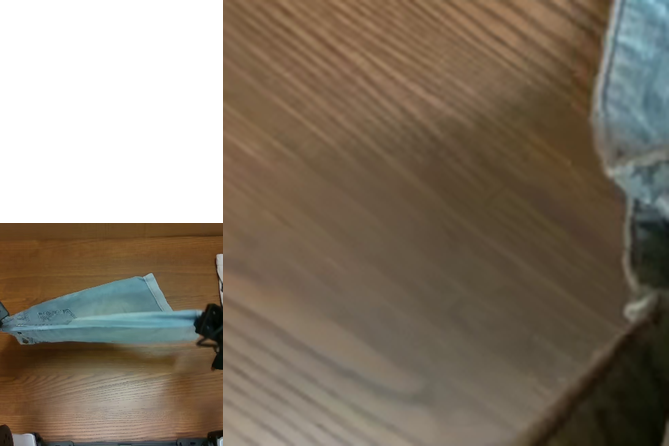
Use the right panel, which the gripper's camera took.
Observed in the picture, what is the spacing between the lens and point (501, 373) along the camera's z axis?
13.92 inches

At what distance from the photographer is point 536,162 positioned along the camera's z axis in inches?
13.57

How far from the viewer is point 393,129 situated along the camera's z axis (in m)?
0.352

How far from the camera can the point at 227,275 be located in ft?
1.201

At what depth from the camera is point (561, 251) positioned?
0.346m

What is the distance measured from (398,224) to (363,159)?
2.8cm

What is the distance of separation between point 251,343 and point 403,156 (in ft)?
0.316

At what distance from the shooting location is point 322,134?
1.167 ft

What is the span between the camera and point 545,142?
34.3cm

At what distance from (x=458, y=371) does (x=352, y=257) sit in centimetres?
6.1

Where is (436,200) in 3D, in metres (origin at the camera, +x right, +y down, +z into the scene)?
(-0.002, -0.009, 0.352)

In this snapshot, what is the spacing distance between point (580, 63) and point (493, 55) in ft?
0.108

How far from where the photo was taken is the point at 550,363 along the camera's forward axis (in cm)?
35.0

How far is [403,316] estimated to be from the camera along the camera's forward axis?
357 millimetres

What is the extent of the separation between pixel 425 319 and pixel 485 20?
11.7 centimetres

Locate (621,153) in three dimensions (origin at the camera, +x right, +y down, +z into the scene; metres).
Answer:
(0.066, -0.026, 0.329)

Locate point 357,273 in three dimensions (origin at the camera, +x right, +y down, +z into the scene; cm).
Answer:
(-3.3, 2.0, 35.9)

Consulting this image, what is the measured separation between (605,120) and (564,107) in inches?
0.76
